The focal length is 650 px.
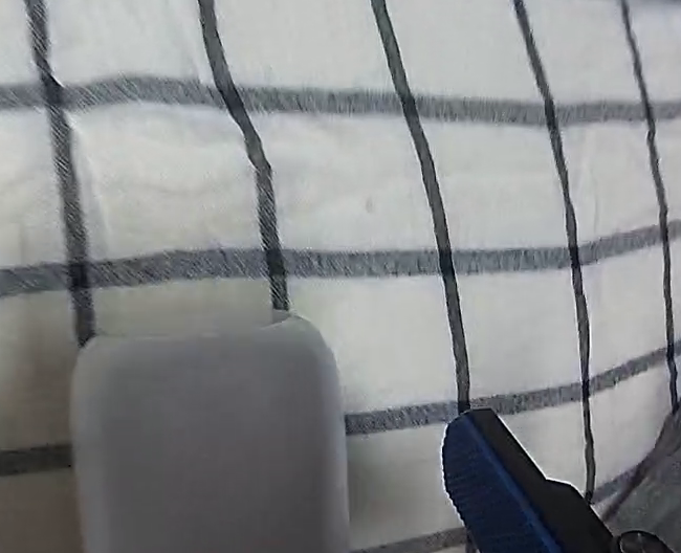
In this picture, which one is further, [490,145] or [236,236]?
[490,145]

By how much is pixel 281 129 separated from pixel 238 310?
5.6cm

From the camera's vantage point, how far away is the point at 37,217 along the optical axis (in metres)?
0.16

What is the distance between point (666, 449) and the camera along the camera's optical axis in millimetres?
270

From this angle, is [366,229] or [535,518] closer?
[535,518]

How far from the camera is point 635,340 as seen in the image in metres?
0.26

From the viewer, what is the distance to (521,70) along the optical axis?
8.83 inches

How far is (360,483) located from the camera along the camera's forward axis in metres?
0.21

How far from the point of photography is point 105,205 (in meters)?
0.17

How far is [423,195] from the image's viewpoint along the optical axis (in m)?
0.21

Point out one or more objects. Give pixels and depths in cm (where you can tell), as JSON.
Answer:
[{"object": "white cup", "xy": [211, 486]}, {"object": "cream checked cloth", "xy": [159, 197], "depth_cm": 17.7}]

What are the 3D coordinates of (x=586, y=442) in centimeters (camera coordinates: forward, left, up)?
(25.5, -10.7, -7.0)

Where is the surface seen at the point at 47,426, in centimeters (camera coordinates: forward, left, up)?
(16.9, 8.3, -4.5)

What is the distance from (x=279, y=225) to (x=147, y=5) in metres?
0.08

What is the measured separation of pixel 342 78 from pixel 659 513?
23.1cm

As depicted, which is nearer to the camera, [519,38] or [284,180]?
[284,180]

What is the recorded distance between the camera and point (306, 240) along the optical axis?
0.643ft

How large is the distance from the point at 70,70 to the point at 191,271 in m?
0.07
